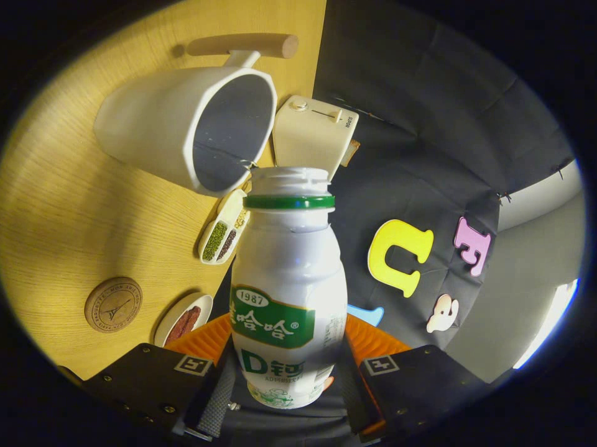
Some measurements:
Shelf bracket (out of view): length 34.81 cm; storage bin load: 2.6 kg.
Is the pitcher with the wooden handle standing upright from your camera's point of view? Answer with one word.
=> No
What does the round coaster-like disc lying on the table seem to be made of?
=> It seems to be made of cork or wood.
Can you tell how far the spot at pixel (336,257) is from the camera?
=> about 8.5 centimetres
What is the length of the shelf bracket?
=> The shelf bracket is 34.81 cm long.
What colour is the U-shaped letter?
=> Bright yellow
Say whether the spot at pixel (214,284) sits closer to the lens than the spot at pixel (398,151) does. Return a boolean.
=> true
Please tell me the depth of the spot at (314,134) as seen from the camera.
=> about 37.4 centimetres
